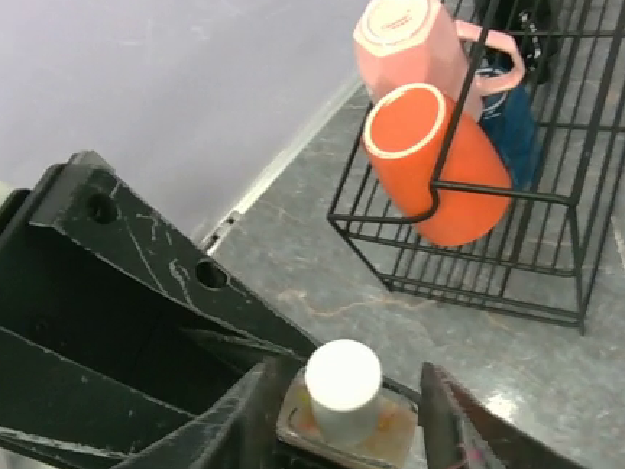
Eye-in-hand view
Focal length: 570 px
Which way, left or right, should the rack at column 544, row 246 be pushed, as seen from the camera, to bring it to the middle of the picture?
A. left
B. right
A.
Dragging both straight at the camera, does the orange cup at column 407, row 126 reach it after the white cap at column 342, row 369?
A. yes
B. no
A.
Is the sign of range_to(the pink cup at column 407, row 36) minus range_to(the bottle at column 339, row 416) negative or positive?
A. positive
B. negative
A.
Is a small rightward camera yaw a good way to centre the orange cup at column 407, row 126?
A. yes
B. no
A.
